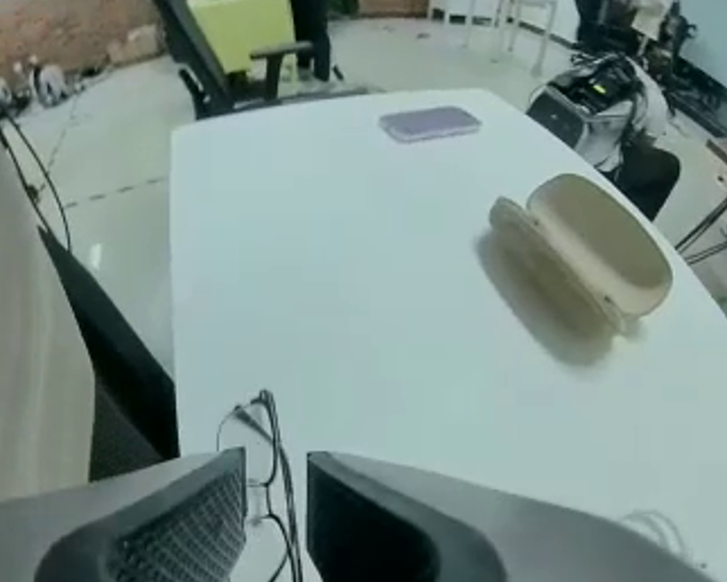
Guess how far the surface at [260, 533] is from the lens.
17.9 centimetres.
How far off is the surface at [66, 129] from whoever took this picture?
194.4 centimetres.
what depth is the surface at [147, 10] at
281.3 centimetres.
